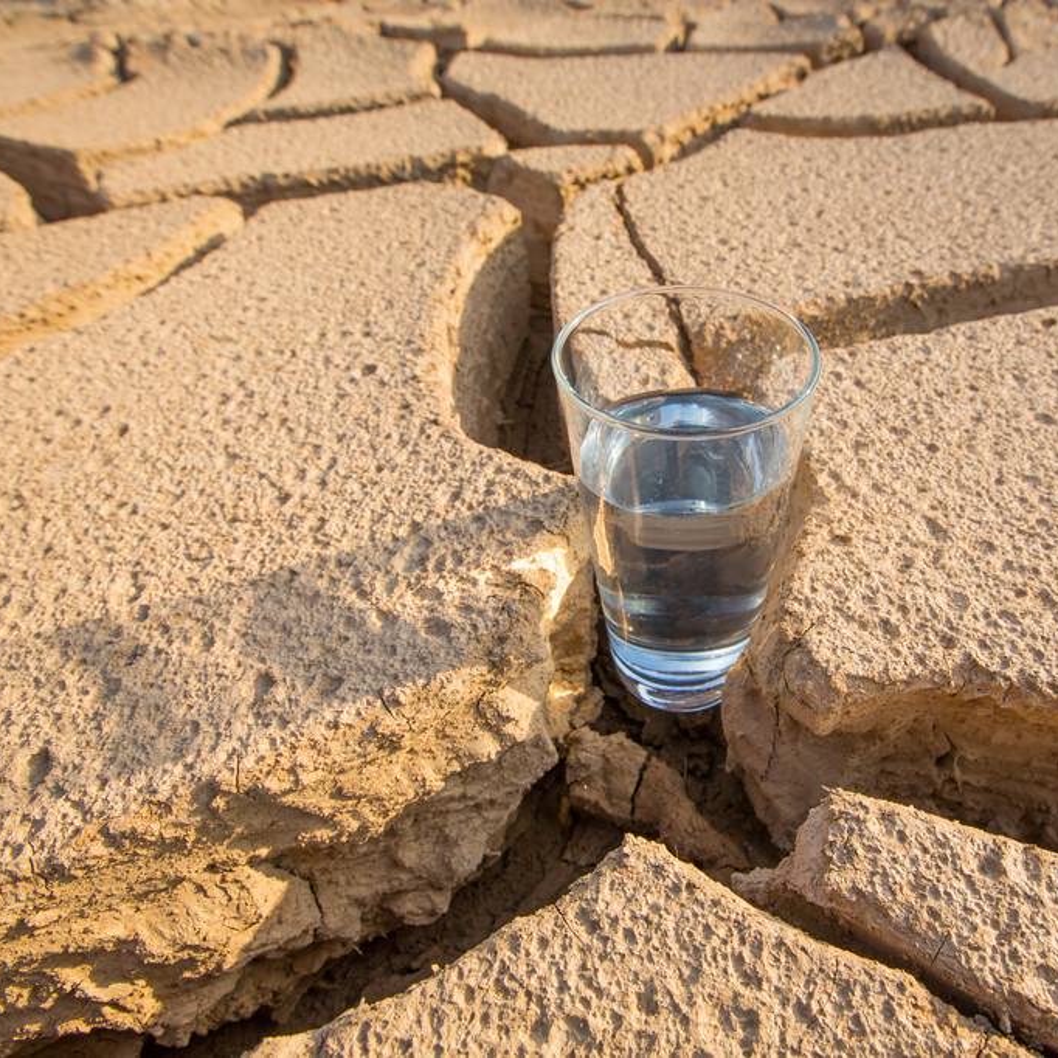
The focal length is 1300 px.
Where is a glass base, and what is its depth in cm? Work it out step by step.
Position in the image: (674, 675)
Edge pixels: (615, 664), (725, 678)
Apparent span = √((725 − 615)² + (678 − 664)²) = 111 px
True span ≈ 4.1 cm
Distance = focal length × true span / apparent span = 1300 × 4.1 / 111 = 48.0 cm
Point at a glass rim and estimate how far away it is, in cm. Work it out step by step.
Position in the image: (686, 433)
Edge pixels: (553, 357), (819, 369)
Apparent span = √((819 − 553)² + (369 − 357)²) = 266 px
True span ≈ 8.3 cm
Distance = focal length × true span / apparent span = 1300 × 8.3 / 266 = 40.6 cm
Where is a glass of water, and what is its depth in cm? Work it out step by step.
Position in the image: (686, 472)
Edge pixels: (680, 709), (689, 287)
Apparent span = √((689 − 680)² + (709 − 287)²) = 422 px
True span ≈ 14.4 cm
Distance = focal length × true span / apparent span = 1300 × 14.4 / 422 = 44.4 cm
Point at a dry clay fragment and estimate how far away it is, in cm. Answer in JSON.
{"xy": [957, 222], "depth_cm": 62.1}
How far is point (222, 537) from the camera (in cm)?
45.3
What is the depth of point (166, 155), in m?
0.712
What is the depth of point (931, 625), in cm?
41.5
